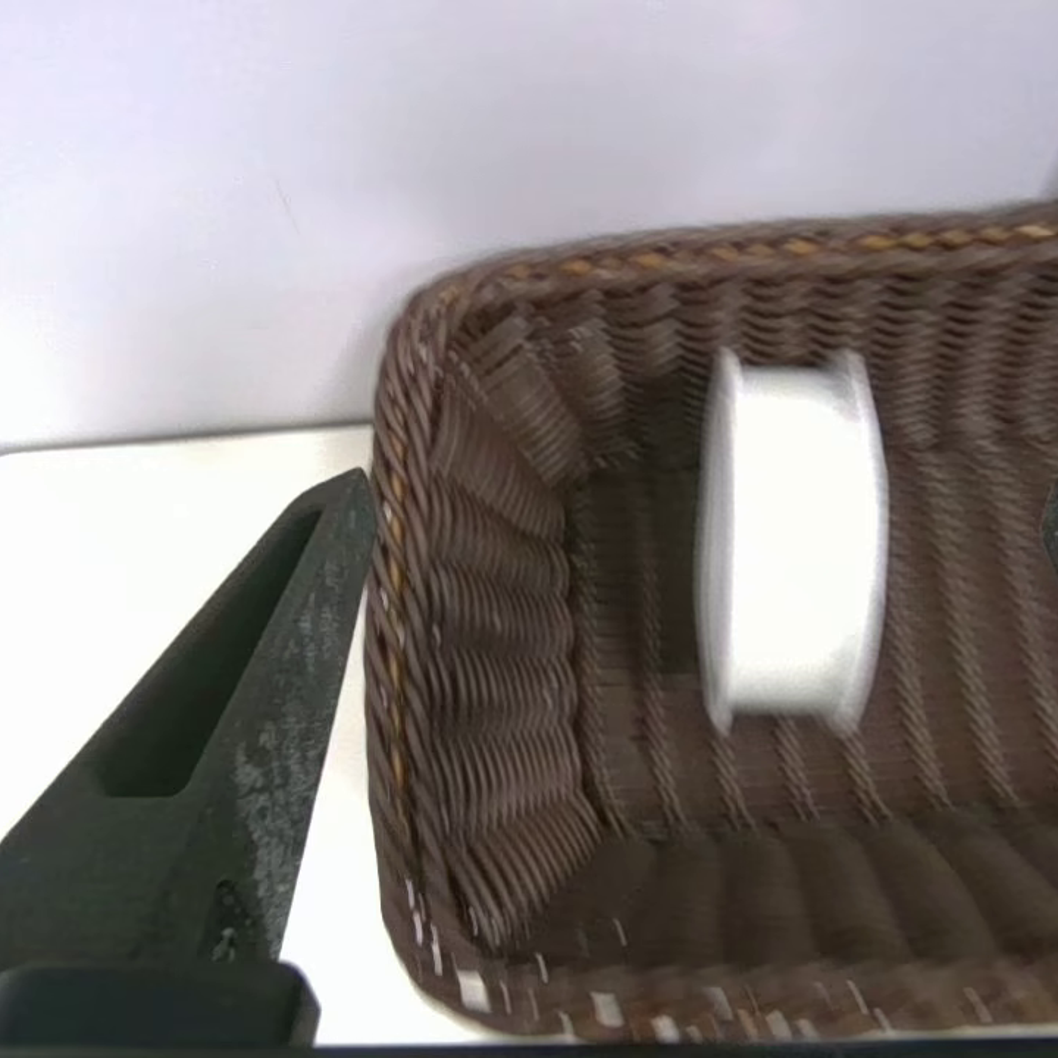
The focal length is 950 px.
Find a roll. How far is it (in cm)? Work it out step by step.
Position in the image: (792, 559)
Edges: (783, 714), (799, 368)
Size in pixels = sqrt((799 - 783)^2 + (714 - 368)^2) = 346 px
Actual size: about 9.3 cm
Distance from the camera = focal length * actual size / size in pixels = 950 * 9.3 / 346 = 25.5 cm
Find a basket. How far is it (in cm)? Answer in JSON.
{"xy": [469, 663], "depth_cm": 26.1}
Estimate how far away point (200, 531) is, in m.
0.372
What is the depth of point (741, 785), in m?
0.311
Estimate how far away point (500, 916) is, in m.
0.236
